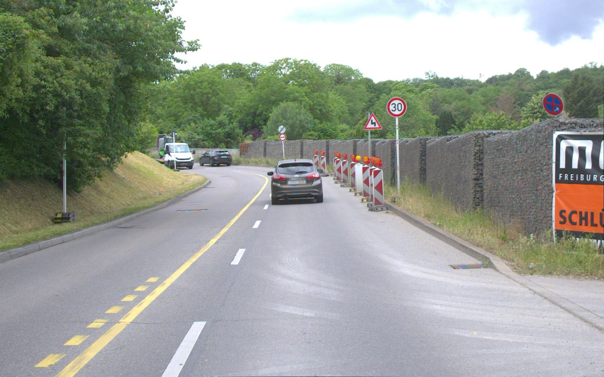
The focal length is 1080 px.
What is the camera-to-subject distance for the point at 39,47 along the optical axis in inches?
836

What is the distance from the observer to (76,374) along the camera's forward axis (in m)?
8.00

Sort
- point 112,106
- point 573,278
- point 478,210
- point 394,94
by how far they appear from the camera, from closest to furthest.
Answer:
point 573,278 < point 478,210 < point 112,106 < point 394,94

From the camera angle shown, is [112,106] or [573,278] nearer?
[573,278]

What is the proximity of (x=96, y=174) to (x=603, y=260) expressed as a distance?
2160cm

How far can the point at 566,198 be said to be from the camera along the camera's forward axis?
50.9 feet

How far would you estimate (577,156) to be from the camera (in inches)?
604

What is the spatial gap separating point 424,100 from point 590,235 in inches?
669

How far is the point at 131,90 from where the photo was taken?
105ft

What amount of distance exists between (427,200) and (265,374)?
1997 centimetres

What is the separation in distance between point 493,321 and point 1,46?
43.4 ft

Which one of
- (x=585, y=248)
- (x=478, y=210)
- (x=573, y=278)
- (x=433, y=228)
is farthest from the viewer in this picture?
(x=433, y=228)

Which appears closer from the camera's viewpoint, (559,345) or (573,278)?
(559,345)

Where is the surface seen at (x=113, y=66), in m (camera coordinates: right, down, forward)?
(-4.69, -2.96, 27.15)

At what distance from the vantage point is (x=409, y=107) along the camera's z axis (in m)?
32.1

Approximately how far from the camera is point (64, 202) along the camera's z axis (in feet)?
99.0

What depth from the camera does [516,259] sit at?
15410 millimetres

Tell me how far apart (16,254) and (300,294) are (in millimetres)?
6662

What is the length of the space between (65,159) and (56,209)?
2.51m

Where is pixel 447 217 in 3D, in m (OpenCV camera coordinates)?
(3.40, 0.76, 24.78)

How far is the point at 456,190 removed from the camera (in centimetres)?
2683

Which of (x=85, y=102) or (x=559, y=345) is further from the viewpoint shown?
(x=85, y=102)

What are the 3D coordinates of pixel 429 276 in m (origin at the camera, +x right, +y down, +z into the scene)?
(1.74, 1.23, 14.44)
